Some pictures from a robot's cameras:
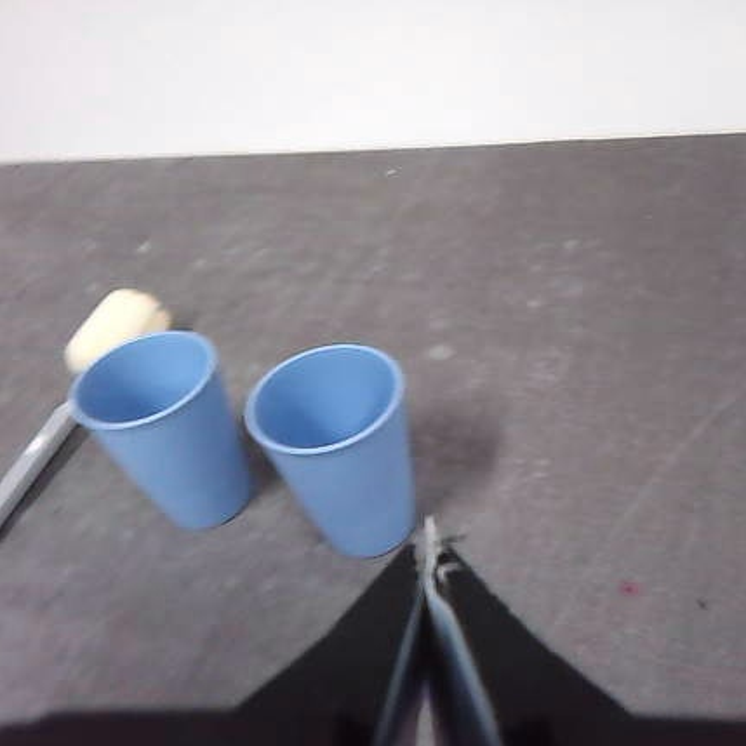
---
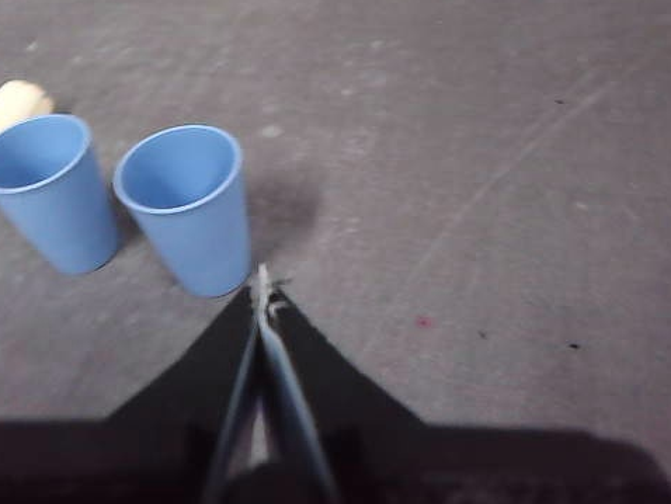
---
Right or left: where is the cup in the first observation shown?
left
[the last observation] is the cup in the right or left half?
left
